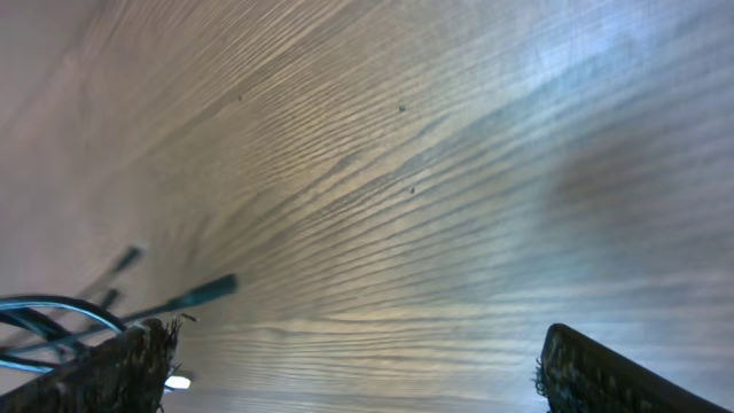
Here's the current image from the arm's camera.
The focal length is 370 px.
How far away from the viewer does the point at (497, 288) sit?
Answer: roughly 237 mm
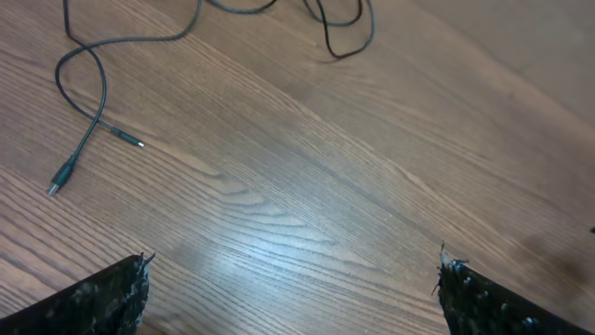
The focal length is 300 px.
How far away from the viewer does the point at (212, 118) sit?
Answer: roughly 421 mm
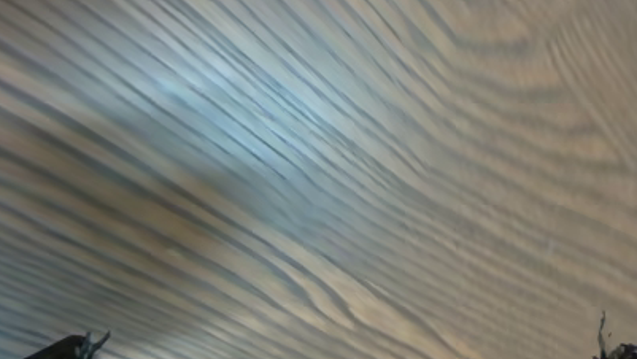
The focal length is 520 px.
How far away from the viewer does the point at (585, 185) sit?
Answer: roughly 242 mm
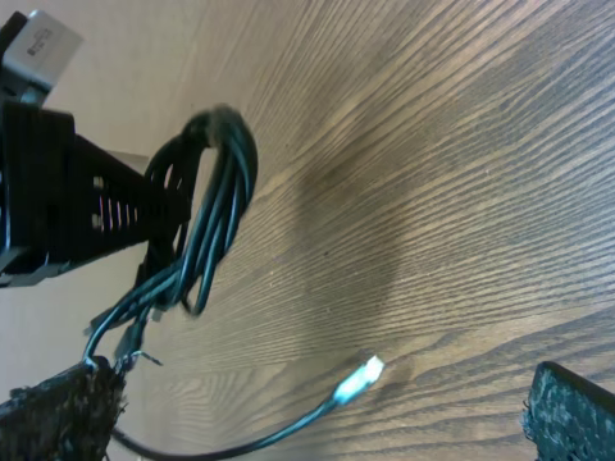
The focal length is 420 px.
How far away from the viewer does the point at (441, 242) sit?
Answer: roughly 206 mm
